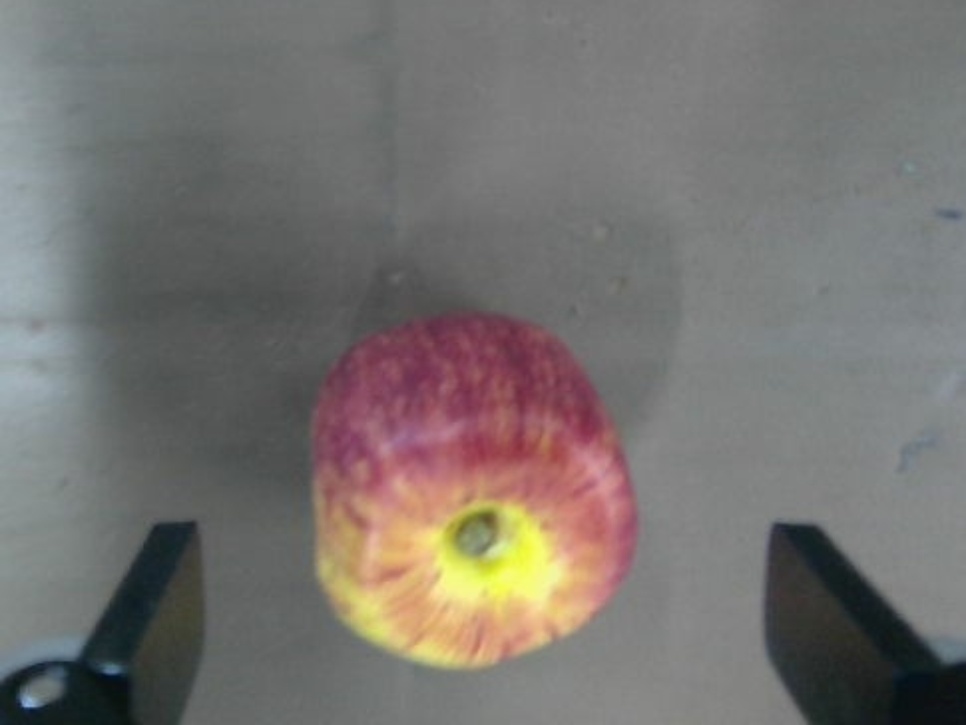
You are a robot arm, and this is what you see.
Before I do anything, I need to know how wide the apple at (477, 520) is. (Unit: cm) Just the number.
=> 6.1
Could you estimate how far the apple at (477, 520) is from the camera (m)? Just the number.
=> 0.174
